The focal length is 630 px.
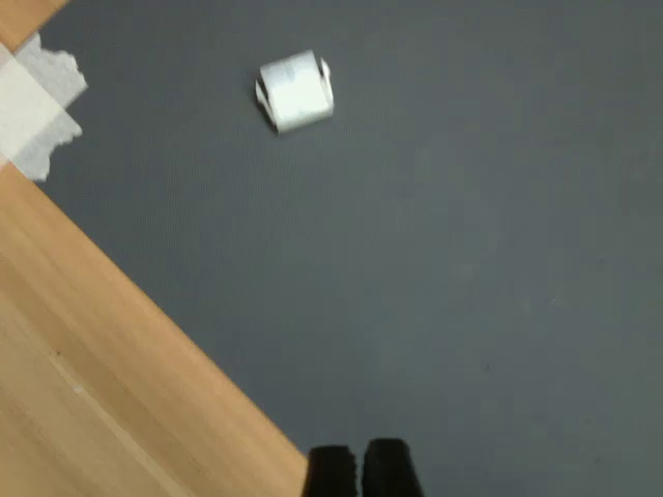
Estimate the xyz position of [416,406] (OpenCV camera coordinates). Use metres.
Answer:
(0.037, 0.069, 0.274)

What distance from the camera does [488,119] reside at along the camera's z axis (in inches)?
11.14

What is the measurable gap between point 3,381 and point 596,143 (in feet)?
0.91

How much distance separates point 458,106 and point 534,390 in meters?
0.13

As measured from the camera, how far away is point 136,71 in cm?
27.7

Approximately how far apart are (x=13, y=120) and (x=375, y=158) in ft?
0.52

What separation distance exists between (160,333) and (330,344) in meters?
0.07

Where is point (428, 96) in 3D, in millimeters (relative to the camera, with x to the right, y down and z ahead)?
(43, -68, 282)

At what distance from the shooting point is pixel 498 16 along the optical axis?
28.6 cm

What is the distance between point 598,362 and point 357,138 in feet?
0.47

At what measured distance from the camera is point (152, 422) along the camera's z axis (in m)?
0.27

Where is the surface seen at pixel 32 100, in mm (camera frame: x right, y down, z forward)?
(-129, -63, 274)

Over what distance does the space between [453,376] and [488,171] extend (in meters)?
0.09

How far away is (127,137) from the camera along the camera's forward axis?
10.83 inches

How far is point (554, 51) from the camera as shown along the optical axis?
286mm

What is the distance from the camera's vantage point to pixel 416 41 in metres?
0.28

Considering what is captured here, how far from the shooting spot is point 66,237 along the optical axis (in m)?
0.27

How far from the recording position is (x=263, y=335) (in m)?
0.27
